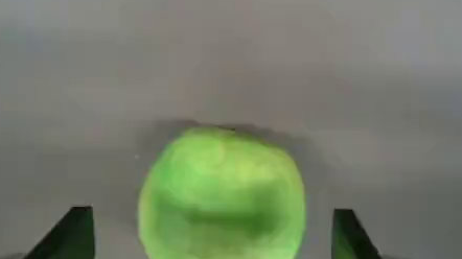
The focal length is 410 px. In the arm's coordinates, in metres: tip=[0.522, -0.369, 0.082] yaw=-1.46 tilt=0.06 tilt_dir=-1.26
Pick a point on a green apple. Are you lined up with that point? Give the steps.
Green apple: at (222, 207)
Going straight down, the gripper lands at: (216, 193)
Offset right in the picture ≈ 0.002 m
Offset up in the picture ≈ -0.006 m
Picture right, in the arm's axes = (cos(yaw), sin(yaw)) = (cos(-1.46), sin(-1.46)) = (0.111, -0.994)
Picture up, in the arm's axes = (-sin(yaw), cos(yaw)) = (0.994, 0.111)
Move = offset right · picture right + offset up · picture up = 0.002 · (0.111, -0.994) + (-0.006) · (0.994, 0.111) = (-0.006, -0.003) m
Target = tip + move = (0.522, -0.369) + (-0.006, -0.003) = (0.516, -0.372) m
Distance to move = √((-0.006)² + (-0.003)²) = 0.007 m
Lined up (within 0.02 m)? 0.007 < 0.02, so yes
